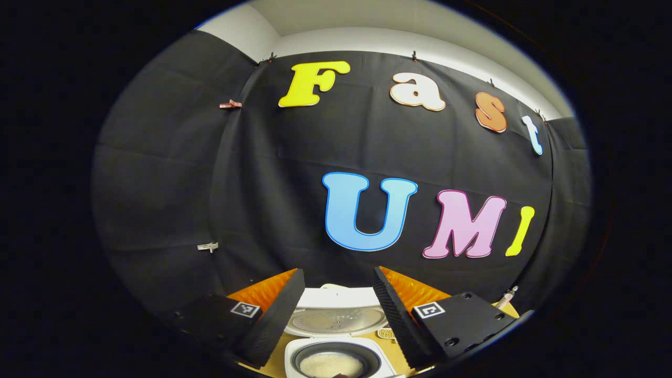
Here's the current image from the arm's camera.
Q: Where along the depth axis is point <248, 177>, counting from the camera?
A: 629 millimeters
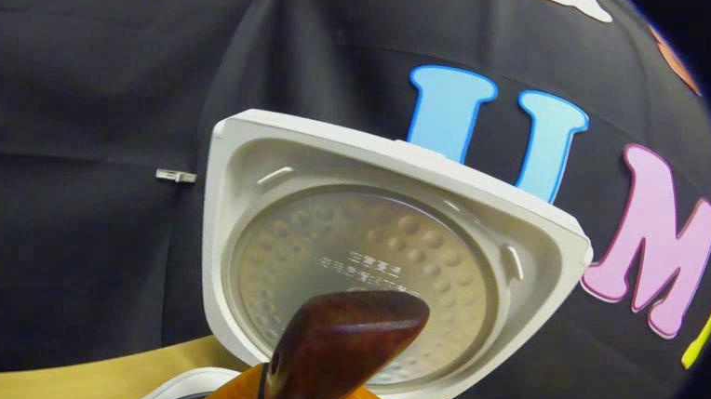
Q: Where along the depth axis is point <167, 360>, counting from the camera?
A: 333 millimeters
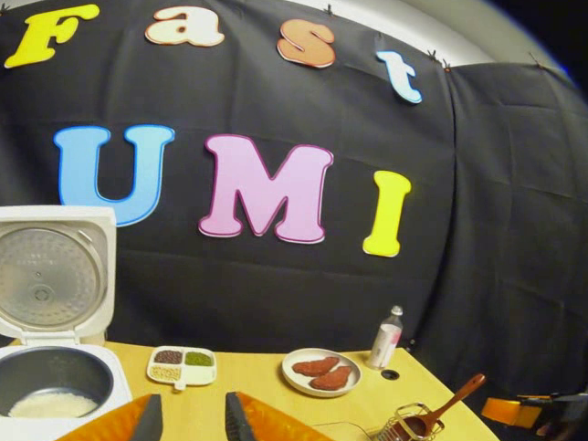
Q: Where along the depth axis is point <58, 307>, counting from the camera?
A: 323 millimeters
